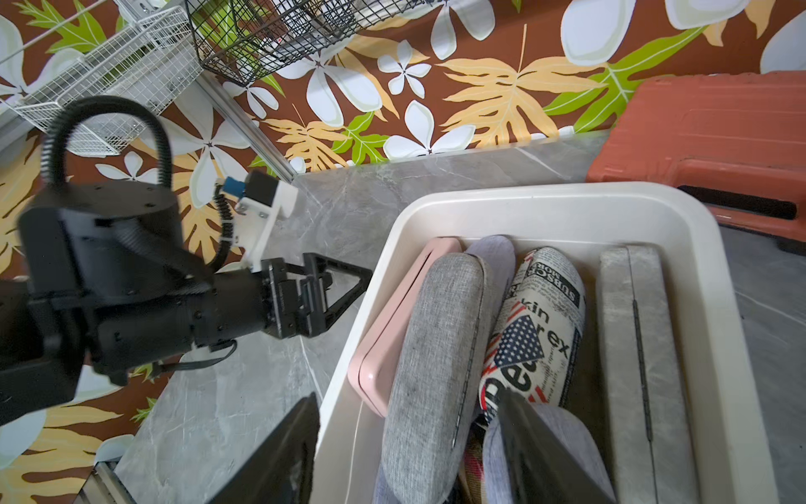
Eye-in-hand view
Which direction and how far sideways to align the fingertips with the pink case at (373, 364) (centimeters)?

2.1 cm left

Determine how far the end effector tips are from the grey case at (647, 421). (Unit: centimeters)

Around 15.2 cm

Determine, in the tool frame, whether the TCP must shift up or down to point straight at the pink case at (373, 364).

Down

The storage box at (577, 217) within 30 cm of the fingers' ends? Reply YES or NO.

YES

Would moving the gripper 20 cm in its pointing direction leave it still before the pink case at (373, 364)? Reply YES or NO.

NO

